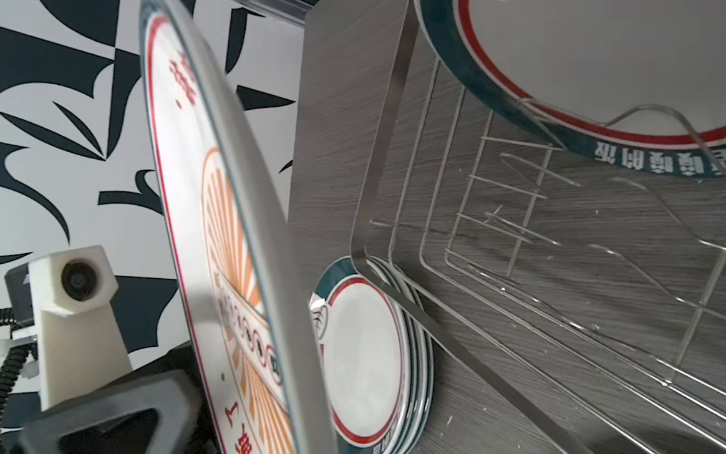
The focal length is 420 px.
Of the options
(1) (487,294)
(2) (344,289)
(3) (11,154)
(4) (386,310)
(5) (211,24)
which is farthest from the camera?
(5) (211,24)

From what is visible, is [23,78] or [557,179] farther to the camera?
[23,78]

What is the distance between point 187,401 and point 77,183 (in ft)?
1.94

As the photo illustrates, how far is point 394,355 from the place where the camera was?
397 millimetres

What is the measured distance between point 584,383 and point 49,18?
766 millimetres

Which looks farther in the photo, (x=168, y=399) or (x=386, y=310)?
(x=386, y=310)

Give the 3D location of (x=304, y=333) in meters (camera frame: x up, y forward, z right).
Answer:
(-0.016, 0.067, -0.010)

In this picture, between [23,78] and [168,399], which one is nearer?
[168,399]

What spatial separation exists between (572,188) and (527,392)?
14.4cm

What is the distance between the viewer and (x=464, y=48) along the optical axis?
25.3 cm

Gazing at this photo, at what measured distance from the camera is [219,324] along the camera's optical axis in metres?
0.17

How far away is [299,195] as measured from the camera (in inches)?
27.35

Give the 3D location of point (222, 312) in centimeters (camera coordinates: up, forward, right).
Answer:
(-3.2, 16.0, -5.6)

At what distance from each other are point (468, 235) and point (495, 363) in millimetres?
104

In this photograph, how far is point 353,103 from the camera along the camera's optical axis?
22.77 inches

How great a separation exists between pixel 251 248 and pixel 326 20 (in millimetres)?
688

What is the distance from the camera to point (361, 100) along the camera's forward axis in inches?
22.02

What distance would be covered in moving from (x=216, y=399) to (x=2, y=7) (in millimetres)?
668

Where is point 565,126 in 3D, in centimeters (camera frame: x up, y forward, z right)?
(5.8, 27.3, 12.5)

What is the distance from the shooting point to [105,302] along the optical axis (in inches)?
8.40

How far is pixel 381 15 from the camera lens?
21.29 inches

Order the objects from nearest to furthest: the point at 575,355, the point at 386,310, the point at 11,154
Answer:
the point at 575,355 < the point at 386,310 < the point at 11,154

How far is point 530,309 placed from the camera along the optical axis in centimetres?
32.2
